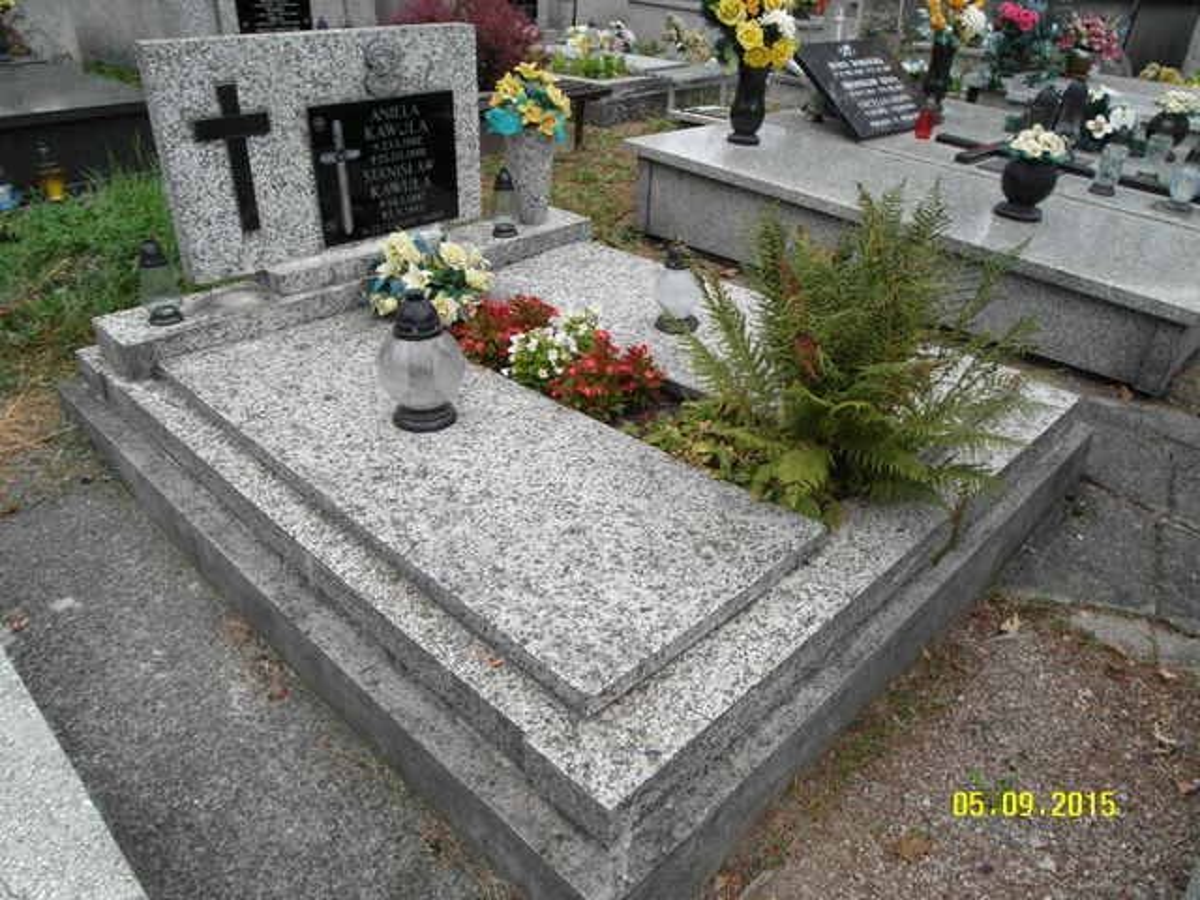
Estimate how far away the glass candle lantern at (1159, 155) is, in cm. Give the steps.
Endpoints: (1163, 134), (1155, 176)
True span ≈ 20.6 cm
Span in the image = √((1163 − 1155)² + (176 − 134)²) = 43 px
Focal length ≈ 830 px
Distance = focal length × true span ÷ span in the image = 830 × 20.6 ÷ 43 = 397.6 cm
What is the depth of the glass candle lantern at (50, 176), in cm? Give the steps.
Endpoints: (40, 142), (58, 202)
True span ≈ 28.4 cm
Span in the image = √((58 − 40)² + (202 − 142)²) = 63 px
Distance = focal length × true span ÷ span in the image = 830 × 28.4 ÷ 63 = 374.2 cm
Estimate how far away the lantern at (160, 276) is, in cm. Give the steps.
Endpoints: (149, 237), (167, 326)
True span ≈ 24.8 cm
Span in the image = √((167 − 149)² + (326 − 237)²) = 91 px
Distance = focal length × true span ÷ span in the image = 830 × 24.8 ÷ 91 = 226.2 cm
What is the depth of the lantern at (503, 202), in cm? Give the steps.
Endpoints: (505, 167), (504, 238)
True span ≈ 25.0 cm
Span in the image = √((505 − 504)² + (238 − 167)²) = 71 px
Distance = focal length × true span ÷ span in the image = 830 × 25.0 ÷ 71 = 292.3 cm
